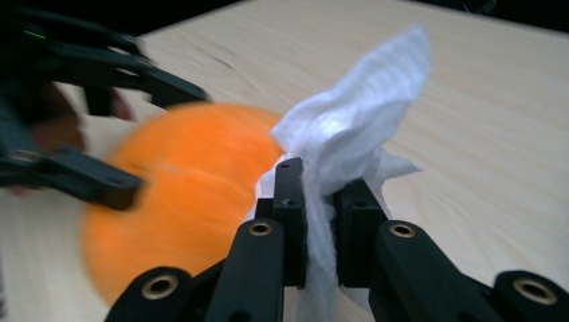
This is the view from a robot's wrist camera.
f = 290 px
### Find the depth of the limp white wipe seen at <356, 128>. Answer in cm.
8.5 centimetres.

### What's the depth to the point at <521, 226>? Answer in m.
0.189 metres.

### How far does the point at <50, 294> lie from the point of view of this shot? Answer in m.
0.181 metres.

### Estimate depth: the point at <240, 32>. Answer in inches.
17.6 inches.

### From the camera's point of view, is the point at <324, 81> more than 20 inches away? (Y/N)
N.

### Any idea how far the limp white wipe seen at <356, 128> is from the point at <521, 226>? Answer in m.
0.177 metres.

